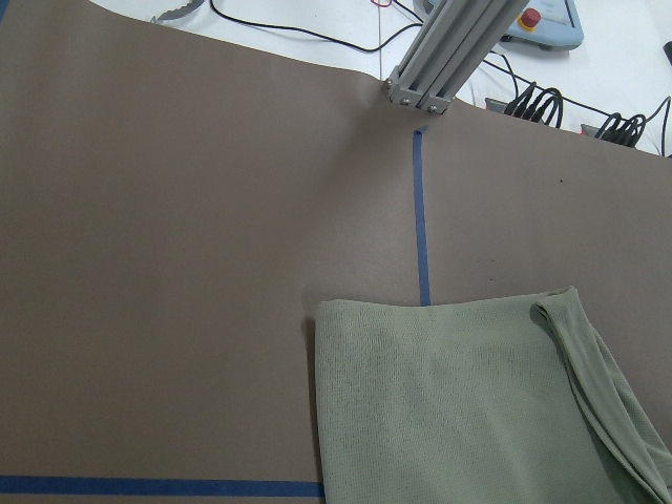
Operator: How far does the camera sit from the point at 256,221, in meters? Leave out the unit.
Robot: 0.421
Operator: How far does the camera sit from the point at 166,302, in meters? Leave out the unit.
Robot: 0.370
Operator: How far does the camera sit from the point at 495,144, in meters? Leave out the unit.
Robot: 0.552
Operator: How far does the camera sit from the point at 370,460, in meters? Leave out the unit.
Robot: 0.369
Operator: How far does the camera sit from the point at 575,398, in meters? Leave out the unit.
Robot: 0.449
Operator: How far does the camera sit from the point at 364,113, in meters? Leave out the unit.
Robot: 0.507
